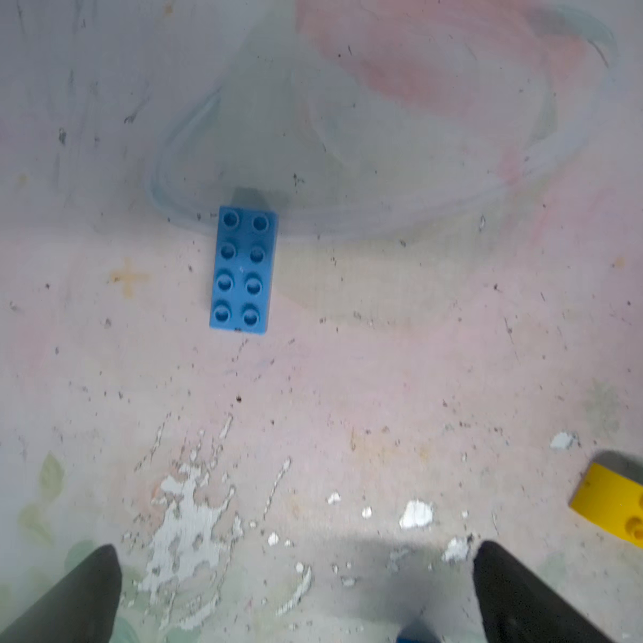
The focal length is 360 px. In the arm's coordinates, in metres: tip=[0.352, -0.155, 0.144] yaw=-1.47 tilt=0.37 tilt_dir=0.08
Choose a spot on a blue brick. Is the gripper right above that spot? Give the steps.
Blue brick: at (243, 271)
Where the gripper would land: (295, 407)
Error right in the image ~ -0.029 m
Error up in the image ~ 0.078 m
Image right, in the arm's axes = (cos(yaw), sin(yaw)) = (cos(-1.47), sin(-1.47)) = (0.101, -0.995)
Image up, in the arm's axes = (-sin(yaw), cos(yaw)) = (0.995, 0.101)
Move = error right * image right + error up * image up = -0.029 * (0.101, -0.995) + 0.078 * (0.995, 0.101) = (0.075, 0.037) m
New position = tip + move = (0.352, -0.155) + (0.075, 0.037) = (0.427, -0.118) m
Distance to move = sqrt(0.075**2 + 0.037**2) = 0.084 m
Lined up (within 0.02 m)? 0.084 >= 0.02, so no
